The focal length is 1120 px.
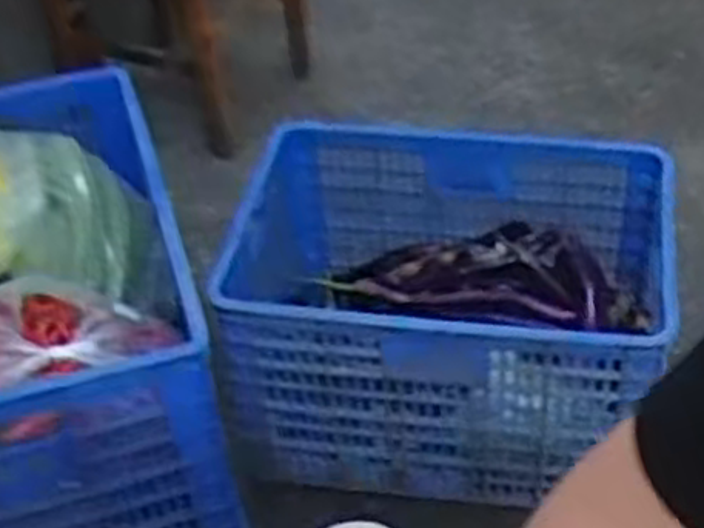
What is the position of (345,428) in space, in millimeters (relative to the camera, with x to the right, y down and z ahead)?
(-8, 230, 1560)

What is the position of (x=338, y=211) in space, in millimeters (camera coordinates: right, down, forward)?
(-20, -81, 1746)

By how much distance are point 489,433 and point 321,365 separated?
0.800ft

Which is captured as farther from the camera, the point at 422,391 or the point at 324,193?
the point at 324,193

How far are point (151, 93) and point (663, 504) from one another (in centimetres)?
210.4

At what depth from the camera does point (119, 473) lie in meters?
1.407

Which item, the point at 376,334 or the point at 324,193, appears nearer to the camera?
the point at 376,334

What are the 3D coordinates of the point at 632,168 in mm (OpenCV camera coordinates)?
(423, -144, 1664)

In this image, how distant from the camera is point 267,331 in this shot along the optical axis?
4.783 ft

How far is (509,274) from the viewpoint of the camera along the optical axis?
171.7 cm

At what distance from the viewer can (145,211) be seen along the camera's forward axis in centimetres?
168.9

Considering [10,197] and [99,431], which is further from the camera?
[10,197]

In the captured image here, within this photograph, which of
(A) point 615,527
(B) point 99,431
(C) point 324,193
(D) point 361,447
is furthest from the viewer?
(C) point 324,193

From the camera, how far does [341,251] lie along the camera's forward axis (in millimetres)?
1785

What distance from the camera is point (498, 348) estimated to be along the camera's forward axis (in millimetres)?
1392

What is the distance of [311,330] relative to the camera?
4.762ft

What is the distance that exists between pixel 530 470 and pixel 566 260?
349 mm

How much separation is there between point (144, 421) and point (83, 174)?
0.449 meters

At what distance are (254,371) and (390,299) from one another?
0.374 m

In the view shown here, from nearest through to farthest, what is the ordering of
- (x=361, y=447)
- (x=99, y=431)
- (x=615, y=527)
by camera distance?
1. (x=615, y=527)
2. (x=99, y=431)
3. (x=361, y=447)

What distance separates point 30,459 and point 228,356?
27.9 centimetres

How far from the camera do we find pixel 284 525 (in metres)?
1.655

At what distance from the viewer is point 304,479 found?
5.270 ft
